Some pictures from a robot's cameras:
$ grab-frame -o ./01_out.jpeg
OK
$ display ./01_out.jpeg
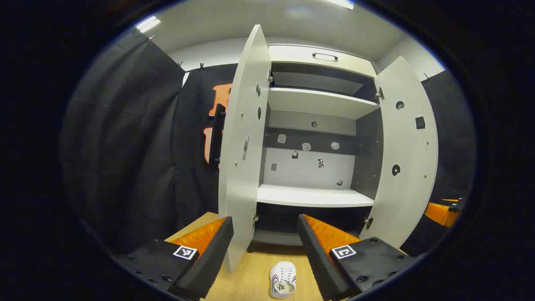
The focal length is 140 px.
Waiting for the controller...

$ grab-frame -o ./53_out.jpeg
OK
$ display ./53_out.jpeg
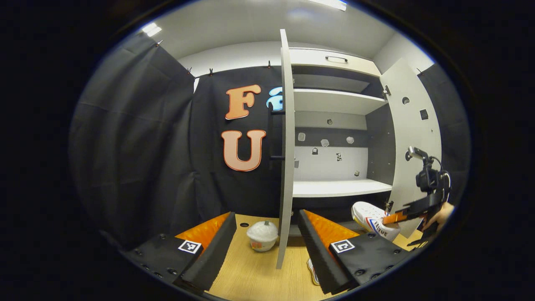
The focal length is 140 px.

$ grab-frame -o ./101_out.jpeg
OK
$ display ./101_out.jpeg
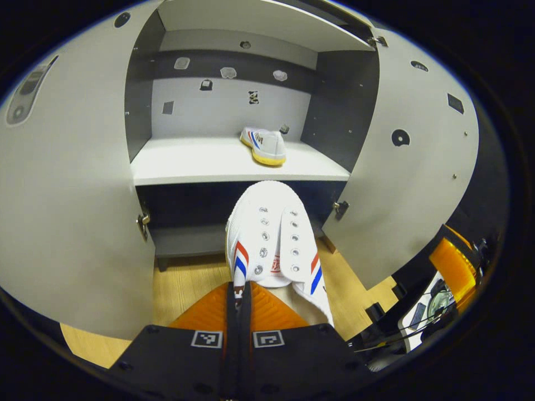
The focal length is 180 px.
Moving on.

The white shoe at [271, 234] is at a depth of 15 centimeters.
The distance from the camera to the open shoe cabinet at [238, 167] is 32 centimeters.
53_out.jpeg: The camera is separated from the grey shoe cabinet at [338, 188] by 50 centimeters.
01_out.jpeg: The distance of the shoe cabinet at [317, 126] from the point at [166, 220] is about 130 centimeters.
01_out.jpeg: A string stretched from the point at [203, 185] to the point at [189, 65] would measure 130 centimeters.
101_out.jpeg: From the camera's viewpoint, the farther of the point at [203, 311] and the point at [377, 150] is the point at [377, 150].
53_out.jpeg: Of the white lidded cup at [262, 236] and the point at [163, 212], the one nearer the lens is the white lidded cup at [262, 236].
